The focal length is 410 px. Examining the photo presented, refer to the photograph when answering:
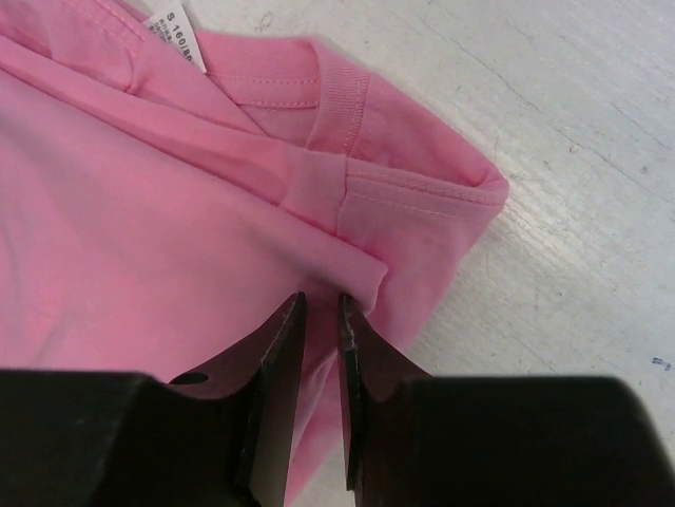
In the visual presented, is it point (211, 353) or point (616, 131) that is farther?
point (211, 353)

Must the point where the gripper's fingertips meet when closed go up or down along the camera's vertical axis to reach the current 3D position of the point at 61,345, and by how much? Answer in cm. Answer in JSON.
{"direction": "down", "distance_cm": 2.1}

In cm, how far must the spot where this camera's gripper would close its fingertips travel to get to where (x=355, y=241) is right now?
2.7

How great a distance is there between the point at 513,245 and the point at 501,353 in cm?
4.3

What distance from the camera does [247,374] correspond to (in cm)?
8.0

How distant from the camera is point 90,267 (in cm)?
16.7

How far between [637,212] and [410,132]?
0.278 ft

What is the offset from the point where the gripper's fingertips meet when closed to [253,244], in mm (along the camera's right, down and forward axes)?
(-25, -22, 3)

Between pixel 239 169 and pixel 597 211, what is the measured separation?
13.1 cm

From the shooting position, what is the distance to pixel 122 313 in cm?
16.9

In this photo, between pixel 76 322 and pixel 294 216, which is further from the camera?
pixel 76 322

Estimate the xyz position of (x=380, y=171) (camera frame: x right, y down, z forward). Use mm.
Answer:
(15, -30, 142)

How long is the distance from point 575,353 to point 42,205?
0.217m

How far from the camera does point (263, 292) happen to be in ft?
0.518

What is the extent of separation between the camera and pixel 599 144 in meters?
0.142

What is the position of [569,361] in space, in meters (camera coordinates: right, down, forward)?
(0.089, 0.039, 0.157)

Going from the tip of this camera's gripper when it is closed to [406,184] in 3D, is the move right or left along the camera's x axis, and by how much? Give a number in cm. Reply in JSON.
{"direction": "right", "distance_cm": 3.0}

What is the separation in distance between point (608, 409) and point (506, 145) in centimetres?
13.2

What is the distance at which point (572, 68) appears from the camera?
139 mm

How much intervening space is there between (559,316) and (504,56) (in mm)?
96

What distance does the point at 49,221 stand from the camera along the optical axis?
0.541 ft

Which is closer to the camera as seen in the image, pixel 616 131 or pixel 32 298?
pixel 616 131

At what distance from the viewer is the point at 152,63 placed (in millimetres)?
154

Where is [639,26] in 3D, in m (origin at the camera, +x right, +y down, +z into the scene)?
(0.099, -0.076, 0.134)

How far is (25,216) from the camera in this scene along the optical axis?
0.166 m
